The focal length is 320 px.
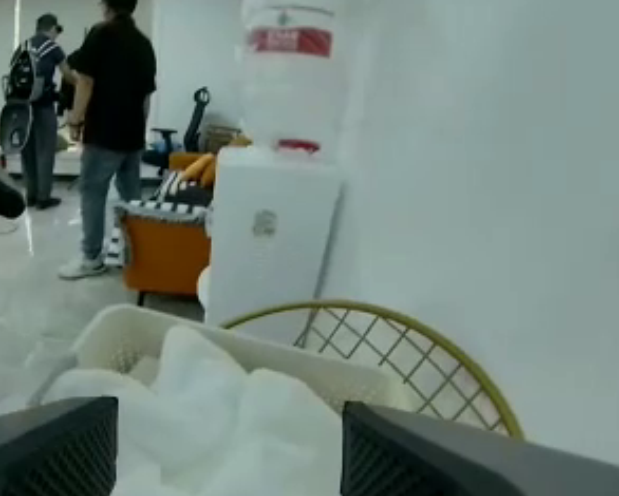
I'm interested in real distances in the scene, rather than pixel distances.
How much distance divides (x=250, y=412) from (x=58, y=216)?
263.8cm

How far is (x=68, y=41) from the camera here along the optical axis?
2.474 metres

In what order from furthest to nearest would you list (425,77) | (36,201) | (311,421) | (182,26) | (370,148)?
(182,26)
(36,201)
(370,148)
(425,77)
(311,421)

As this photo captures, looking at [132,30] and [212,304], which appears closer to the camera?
[212,304]

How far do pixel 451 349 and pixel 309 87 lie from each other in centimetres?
56.5

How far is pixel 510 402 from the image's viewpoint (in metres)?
0.291

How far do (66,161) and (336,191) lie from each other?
3.281 meters

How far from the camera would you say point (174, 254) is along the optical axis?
3.961ft

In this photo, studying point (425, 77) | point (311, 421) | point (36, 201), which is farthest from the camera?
point (36, 201)

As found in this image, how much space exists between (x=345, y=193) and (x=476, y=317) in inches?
16.66

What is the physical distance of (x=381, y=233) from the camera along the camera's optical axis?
1.871 ft

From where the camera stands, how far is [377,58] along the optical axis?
1.954ft

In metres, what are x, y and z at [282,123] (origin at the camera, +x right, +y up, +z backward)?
(-0.054, 0.276, -0.679)

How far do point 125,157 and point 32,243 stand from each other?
3.270ft

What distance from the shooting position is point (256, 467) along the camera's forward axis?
0.223 m

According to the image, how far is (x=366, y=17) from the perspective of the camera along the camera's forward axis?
608 millimetres

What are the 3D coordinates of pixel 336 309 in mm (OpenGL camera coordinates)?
(42, -91, -478)

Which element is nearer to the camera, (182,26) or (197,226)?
(197,226)

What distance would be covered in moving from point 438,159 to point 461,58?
0.140 meters

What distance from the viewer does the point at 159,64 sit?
9.207ft

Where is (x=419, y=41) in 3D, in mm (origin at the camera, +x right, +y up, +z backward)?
(190, 327, -466)

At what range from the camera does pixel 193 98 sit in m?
2.991
